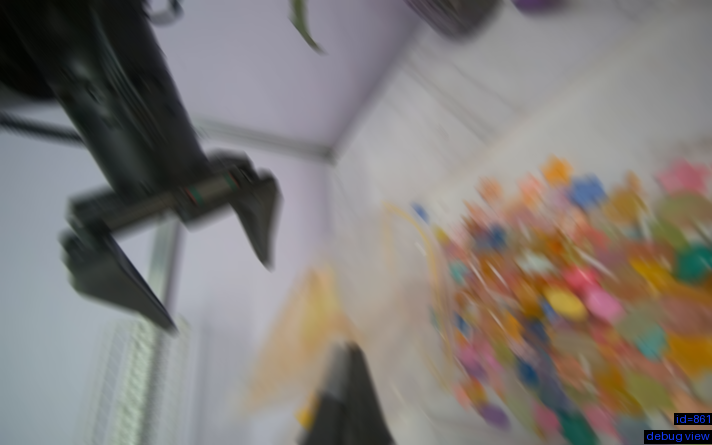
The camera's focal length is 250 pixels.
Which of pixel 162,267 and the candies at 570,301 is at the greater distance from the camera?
pixel 162,267
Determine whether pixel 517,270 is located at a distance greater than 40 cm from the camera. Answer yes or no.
no
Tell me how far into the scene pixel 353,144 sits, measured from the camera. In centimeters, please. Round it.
roughly 62 cm
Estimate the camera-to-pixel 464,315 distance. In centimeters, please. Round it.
roughly 28 cm
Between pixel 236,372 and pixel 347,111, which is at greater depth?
pixel 347,111
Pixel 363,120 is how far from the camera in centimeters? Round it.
roughly 58 cm
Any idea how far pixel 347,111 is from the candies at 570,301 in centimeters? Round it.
roughly 61 cm
